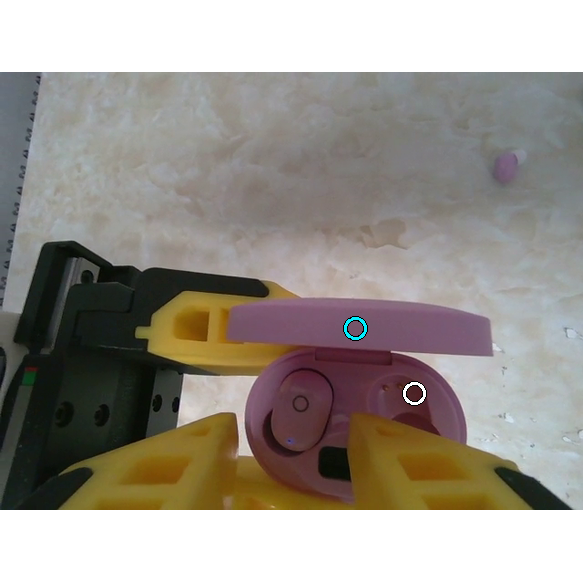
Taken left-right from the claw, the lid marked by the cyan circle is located 12 millimeters right.
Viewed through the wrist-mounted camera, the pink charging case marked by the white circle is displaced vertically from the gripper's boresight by 7 millimeters up.
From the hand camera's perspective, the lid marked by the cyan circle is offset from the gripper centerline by 37 millimeters up.
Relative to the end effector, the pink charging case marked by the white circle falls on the right.
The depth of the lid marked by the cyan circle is 69 millimeters.
